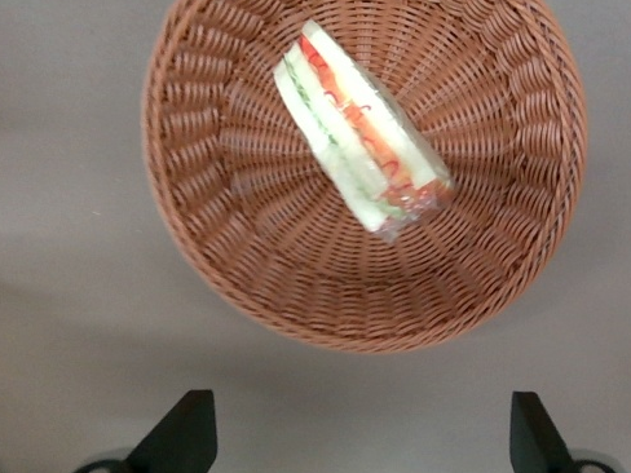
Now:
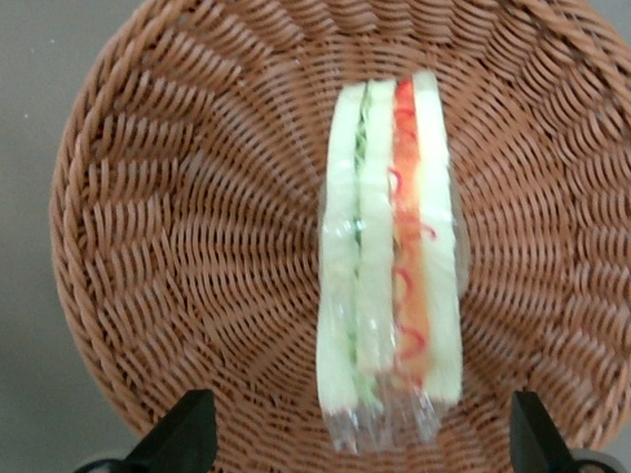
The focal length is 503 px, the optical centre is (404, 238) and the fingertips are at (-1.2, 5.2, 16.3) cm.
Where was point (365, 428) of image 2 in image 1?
[399, 225]
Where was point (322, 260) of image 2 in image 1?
[322, 165]
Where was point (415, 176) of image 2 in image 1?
[338, 84]
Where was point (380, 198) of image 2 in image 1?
[331, 112]
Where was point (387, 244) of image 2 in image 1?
[349, 132]
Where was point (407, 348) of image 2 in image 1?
[391, 171]
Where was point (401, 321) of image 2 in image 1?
[380, 162]
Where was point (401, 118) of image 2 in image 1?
[313, 60]
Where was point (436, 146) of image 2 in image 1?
[340, 60]
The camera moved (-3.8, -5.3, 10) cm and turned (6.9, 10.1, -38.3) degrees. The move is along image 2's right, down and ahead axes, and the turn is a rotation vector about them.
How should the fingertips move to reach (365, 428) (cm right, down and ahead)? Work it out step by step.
In image 1: (399, 225)
Lens distortion: small
Corrected for the turn = (399, 225) rotated by (-6.9, -10.1, 38.3) degrees = (305, 252)
Shift in y = 252 − 428 = -176 px
Pixels from centre = 252 − 238 = 14 px
Depth = (focal length × move down − pixels from centre × move ahead) / shift = (503 × (-5.3) − 14 × 10) / (-176) = (-2665.9 − 140) / (-176) = -2805.9 / (-176) = 15.9 cm
Right of the camera = (x − centre x) × depth / focal length = (365 − 404) × 15.9 / 503 = -1.2 cm
Down from the camera = (y − centre y) × depth / focal length = (428 − 238) × 15.9 / 503 = 6.0 cm
From the fingertips = (right, down, depth) − fingertips = (-1.2, 6.0, 15.9) − (-1.2, 5.2, 16.3) = (0.0, 0.8, -0.4) cm
Between the fingers? yes
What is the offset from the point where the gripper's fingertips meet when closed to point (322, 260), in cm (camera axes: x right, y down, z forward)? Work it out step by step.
In image 1: (322, 165)
Lens distortion: small
Corrected for the turn = (322, 165) rotated by (-6.9, -10.1, 38.3) degrees = (282, 156)
Shift in y = 156 − 260 = -104 px
Pixels from centre = 156 − 238 = -82 px
Depth = (focal length × move down − pixels from centre × move ahead) / shift = (503 × (-5.3) − (-82) × 10) / (-104) = (-2665.9 − (-820)) / (-104) = -1845.9 / (-104) = 17.7 cm
Right of the camera = (x − centre x) × depth / focal length = (322 − 404) × 17.7 / 503 = -2.9 cm
Down from the camera = (y − centre y) × depth / focal length = (260 − 238) × 17.7 / 503 = 0.8 cm
From the fingertips = (right, down, depth) − fingertips = (-2.9, 0.8, 17.7) − (-1.2, 5.2, 16.3) = (-1.7, -4.4, 1.4) cm
Between the fingers? no
